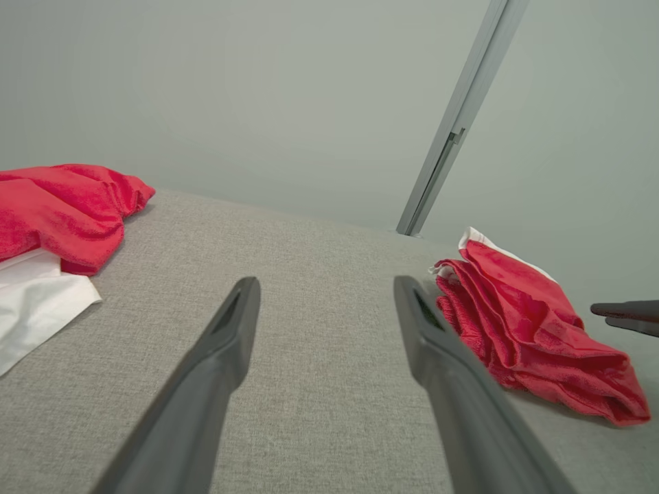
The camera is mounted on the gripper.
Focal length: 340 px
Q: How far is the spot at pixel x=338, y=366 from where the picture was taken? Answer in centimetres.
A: 25.1 centimetres
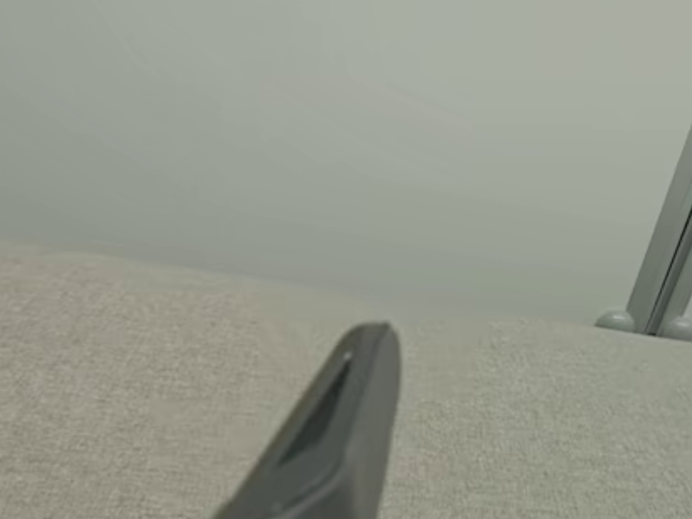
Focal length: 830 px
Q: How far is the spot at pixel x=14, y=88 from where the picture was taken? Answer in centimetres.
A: 69.9 centimetres
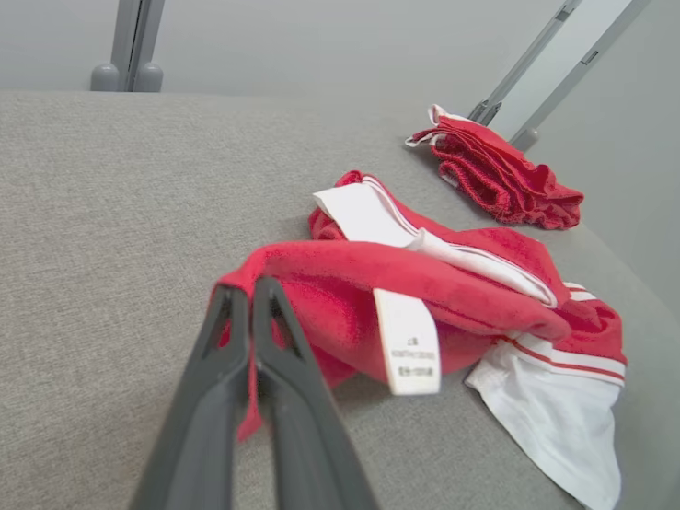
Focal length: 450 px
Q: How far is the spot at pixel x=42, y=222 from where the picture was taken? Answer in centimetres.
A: 22.9 centimetres
